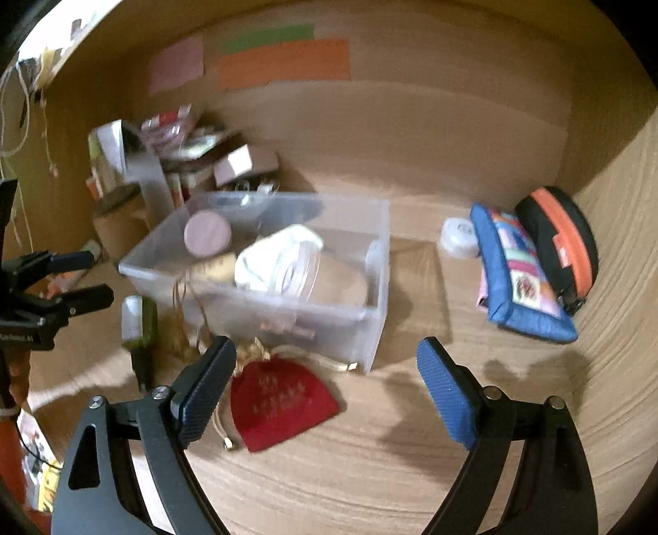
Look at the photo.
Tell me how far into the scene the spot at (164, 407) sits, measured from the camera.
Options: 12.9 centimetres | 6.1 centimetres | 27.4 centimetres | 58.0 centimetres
6.1 centimetres
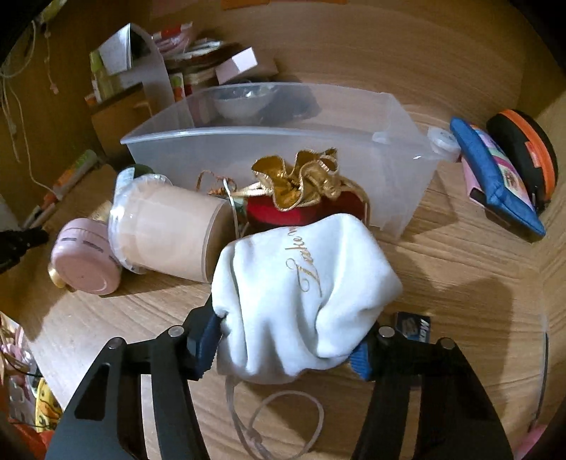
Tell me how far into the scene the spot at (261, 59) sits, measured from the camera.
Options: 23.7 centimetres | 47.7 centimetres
23.7 centimetres
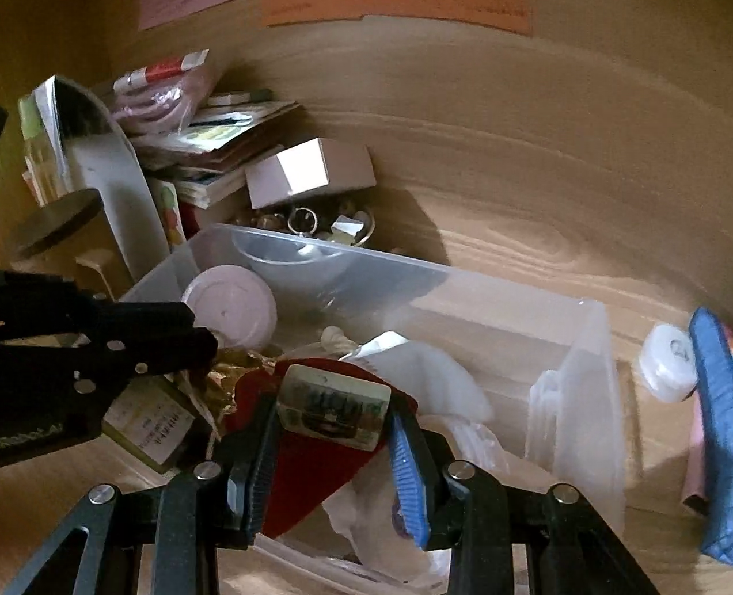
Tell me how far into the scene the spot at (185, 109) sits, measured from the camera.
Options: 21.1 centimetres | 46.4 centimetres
21.1 centimetres
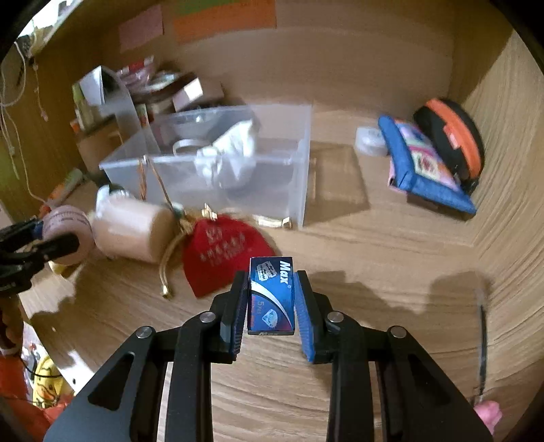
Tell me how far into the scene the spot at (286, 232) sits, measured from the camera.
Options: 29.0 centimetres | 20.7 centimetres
20.7 centimetres
